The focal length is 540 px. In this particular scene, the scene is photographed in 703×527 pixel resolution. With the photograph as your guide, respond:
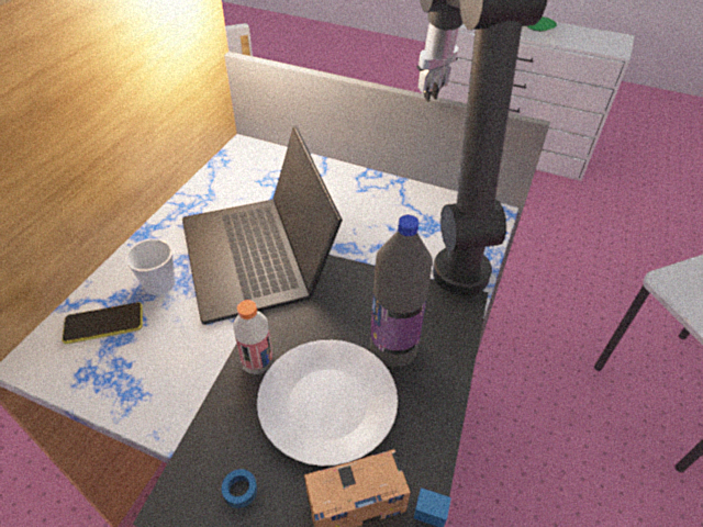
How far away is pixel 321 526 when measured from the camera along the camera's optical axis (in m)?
0.734

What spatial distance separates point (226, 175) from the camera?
1.353m

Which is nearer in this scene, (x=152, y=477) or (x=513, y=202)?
(x=513, y=202)

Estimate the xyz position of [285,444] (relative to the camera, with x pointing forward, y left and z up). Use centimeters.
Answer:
(84.4, 10.4, -28.3)

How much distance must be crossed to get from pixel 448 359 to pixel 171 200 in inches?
29.47

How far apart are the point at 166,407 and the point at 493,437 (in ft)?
3.728

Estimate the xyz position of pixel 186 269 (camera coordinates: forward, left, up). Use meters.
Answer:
(1.127, 0.345, -0.013)

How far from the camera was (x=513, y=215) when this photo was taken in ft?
4.133

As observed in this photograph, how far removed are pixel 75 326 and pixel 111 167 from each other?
1.048 feet

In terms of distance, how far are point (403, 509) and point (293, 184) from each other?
668 mm

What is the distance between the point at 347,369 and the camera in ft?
3.135

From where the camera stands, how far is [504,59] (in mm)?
812

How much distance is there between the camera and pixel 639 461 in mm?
1648

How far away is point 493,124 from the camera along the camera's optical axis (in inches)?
34.30

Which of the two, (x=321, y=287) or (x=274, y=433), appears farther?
(x=321, y=287)

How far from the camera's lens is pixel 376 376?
36.86 inches

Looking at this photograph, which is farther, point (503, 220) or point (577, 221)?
point (577, 221)
